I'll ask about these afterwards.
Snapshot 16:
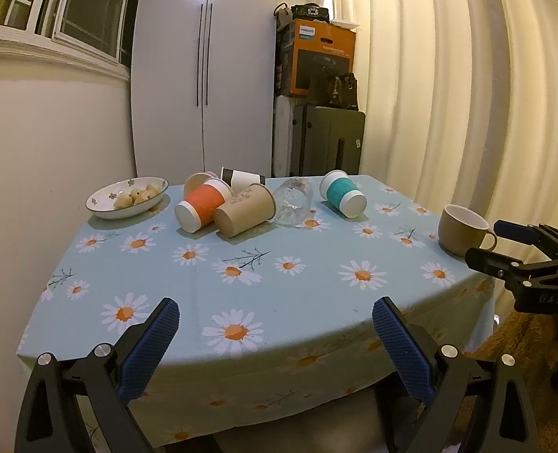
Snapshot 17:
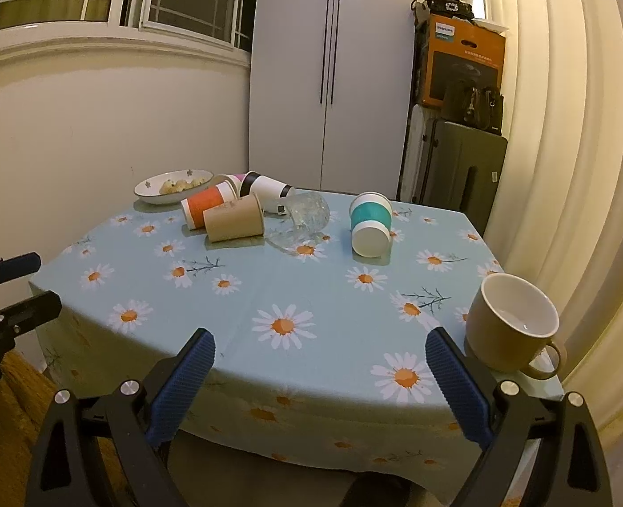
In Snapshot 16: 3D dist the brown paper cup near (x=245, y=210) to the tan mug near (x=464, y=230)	0.370 m
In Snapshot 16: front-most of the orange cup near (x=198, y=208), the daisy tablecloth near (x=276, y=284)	The daisy tablecloth
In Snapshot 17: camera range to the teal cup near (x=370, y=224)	0.373 m
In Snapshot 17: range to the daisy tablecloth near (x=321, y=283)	0.344 m
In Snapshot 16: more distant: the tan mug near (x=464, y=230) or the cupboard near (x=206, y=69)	The cupboard
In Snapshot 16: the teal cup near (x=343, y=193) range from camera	0.455 m
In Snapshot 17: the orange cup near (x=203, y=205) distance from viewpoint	0.429 m
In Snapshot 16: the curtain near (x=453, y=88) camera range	0.716 m
